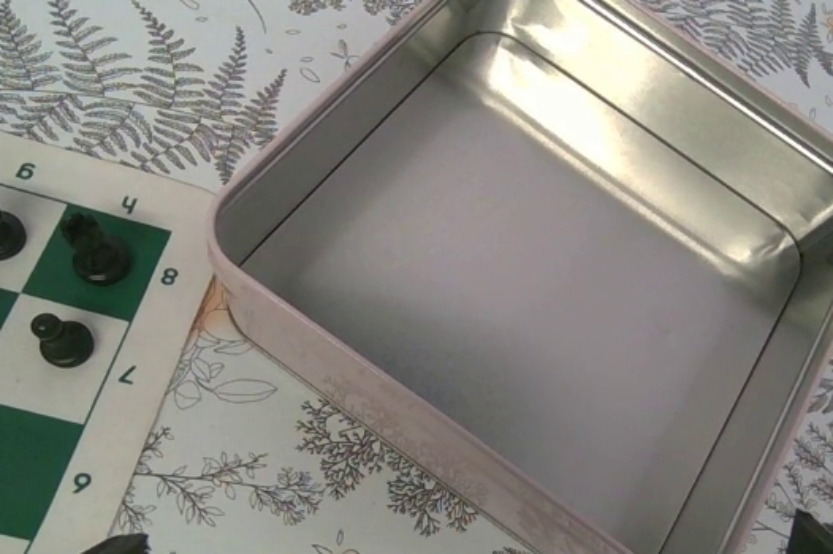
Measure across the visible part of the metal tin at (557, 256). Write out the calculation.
Physical size ≈ 18.7 cm
Endpoints: (323, 96), (795, 420)
Size in pixels = √((795 - 323)² + (420 - 96)²) = 573 px
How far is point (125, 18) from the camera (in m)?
0.275
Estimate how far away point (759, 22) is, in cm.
35.2
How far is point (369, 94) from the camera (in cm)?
24.4
